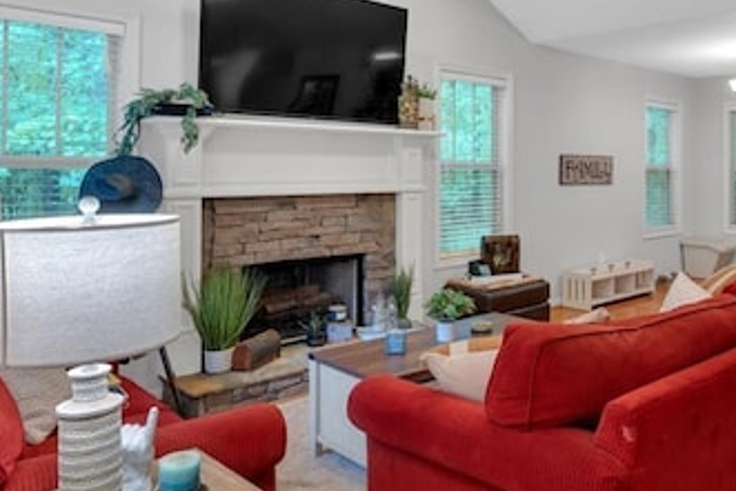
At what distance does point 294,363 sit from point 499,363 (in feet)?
9.04

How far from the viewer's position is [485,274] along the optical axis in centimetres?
557

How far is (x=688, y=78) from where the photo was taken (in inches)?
298

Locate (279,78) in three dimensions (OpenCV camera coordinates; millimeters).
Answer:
(-535, -1062, 4441)

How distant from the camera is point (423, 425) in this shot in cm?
194

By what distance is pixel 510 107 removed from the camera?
232 inches

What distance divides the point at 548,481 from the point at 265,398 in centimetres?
276

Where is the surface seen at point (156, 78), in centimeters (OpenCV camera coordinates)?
(-119, -98, 421)

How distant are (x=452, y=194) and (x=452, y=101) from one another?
79cm

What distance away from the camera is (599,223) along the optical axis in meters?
6.74

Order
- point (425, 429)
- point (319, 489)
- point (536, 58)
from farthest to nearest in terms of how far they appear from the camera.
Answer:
point (536, 58)
point (319, 489)
point (425, 429)

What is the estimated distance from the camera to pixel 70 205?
4.09 m

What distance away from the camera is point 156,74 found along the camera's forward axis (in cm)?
421

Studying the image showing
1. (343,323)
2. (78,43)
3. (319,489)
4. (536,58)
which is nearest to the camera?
(319,489)

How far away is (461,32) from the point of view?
551 centimetres

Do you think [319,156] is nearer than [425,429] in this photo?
No

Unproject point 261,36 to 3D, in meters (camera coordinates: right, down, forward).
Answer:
(-0.63, -1.30, 4.34)

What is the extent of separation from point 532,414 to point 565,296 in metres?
5.00

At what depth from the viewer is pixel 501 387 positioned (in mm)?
1678

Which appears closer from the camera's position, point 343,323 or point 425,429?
point 425,429

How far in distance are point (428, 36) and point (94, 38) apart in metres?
2.37

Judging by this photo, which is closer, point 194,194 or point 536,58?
point 194,194

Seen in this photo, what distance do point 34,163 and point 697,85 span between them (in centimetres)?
696
